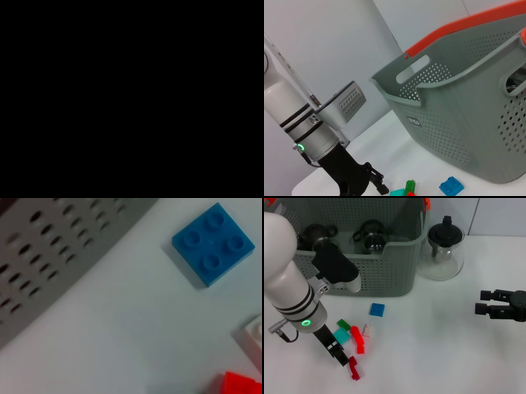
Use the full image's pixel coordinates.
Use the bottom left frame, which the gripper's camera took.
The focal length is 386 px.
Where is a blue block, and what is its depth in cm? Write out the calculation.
Pixel: (213, 243)
Opposite edges: (188, 264), (236, 224)
Apparent span = √((236 - 188)² + (264 - 224)²) = 62 px
True span ≈ 3.2 cm
Depth = focal length × true span / apparent span = 386 × 3.2 / 62 = 19.9 cm
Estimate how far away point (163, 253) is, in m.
0.207
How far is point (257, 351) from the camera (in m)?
0.199
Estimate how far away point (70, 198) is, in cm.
13.0
